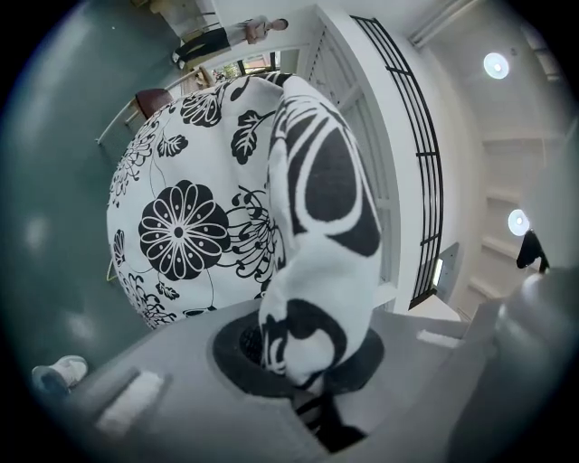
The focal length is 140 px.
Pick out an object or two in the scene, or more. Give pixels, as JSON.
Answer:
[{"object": "fabric", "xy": [313, 263]}]

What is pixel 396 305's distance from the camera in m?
1.811

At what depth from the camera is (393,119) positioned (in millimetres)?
1191
